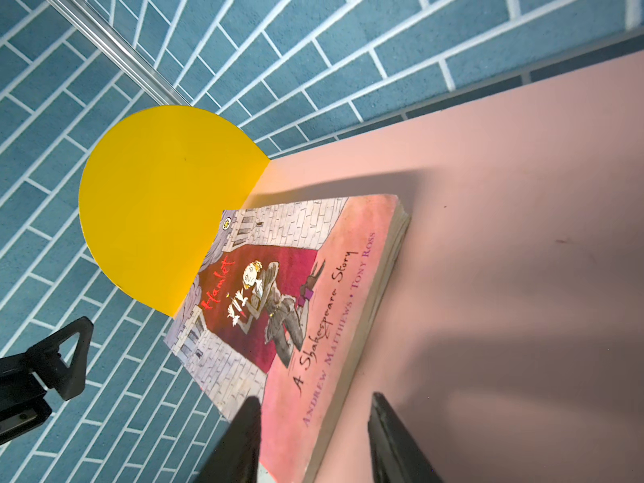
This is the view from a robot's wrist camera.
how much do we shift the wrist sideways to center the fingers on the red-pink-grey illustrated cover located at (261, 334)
0.028 metres left
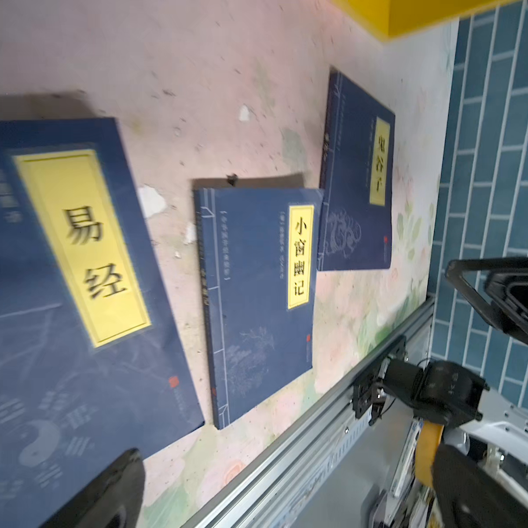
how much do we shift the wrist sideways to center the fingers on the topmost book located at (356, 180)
0.076 metres right
